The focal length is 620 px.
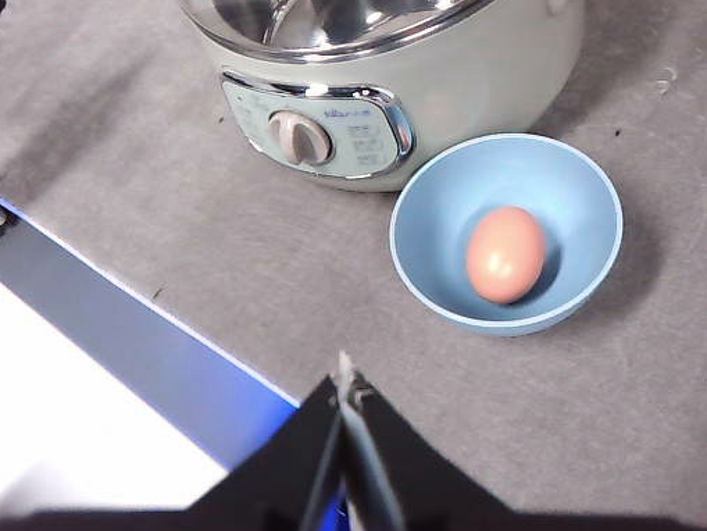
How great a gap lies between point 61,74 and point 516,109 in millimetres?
449

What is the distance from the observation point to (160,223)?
0.478m

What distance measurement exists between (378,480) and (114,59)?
0.597 metres

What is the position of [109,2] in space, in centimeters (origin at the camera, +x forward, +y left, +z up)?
(64.1, 25.0, 26.9)

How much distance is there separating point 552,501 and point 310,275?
199 mm

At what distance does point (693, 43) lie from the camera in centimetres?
42.8

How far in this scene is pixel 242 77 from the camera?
1.157 feet

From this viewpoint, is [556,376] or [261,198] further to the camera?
[261,198]

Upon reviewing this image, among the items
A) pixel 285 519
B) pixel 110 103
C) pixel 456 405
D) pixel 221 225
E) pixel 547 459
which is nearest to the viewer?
pixel 285 519

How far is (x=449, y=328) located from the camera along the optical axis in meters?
0.377

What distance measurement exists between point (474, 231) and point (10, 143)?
1.455 ft

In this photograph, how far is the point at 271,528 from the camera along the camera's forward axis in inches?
2.36

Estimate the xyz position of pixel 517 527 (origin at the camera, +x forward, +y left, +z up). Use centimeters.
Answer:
(5.7, -1.5, -2.4)

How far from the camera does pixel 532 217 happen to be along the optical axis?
36.0 cm

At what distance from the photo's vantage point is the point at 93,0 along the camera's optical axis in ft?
2.126

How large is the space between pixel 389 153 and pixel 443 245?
0.217 feet

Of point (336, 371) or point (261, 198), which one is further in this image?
point (261, 198)

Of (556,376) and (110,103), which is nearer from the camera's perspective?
(556,376)

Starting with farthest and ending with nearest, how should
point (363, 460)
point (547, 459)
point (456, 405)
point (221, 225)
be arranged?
1. point (221, 225)
2. point (456, 405)
3. point (547, 459)
4. point (363, 460)

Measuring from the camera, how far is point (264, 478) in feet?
0.282

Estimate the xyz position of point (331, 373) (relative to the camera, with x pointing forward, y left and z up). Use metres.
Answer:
(0.382, 0.014, -0.066)

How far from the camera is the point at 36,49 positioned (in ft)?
2.075

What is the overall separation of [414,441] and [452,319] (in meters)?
0.222
